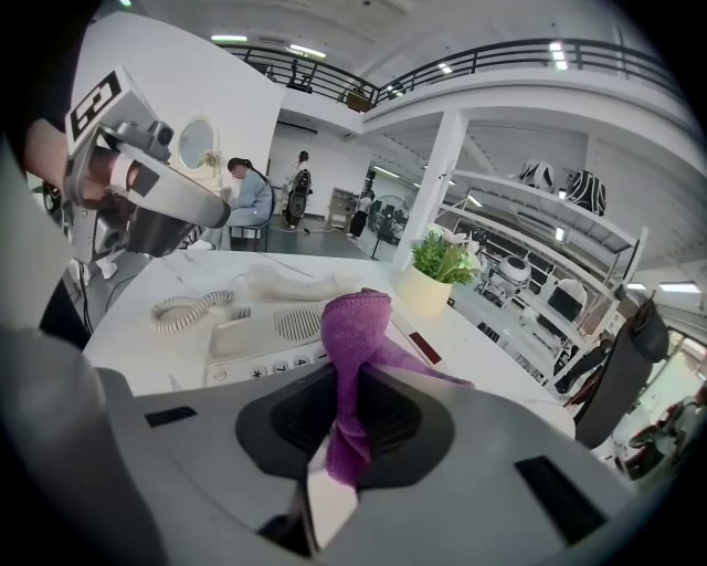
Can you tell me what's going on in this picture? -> A gripper holds a purple cloth over a corded telephone on a white table, with a potted plant nearby and a large room with shelves and a seated person behind.
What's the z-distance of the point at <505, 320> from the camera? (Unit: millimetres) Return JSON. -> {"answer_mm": 1609}
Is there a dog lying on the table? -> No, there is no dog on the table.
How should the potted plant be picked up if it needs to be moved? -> Hold it by its pot and keep it upright so the leaves and flowers aren't crushed.
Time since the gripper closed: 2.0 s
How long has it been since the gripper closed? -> It has been 2.0 s since the gripper closed.
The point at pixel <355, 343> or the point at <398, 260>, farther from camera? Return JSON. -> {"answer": "point at <398, 260>"}
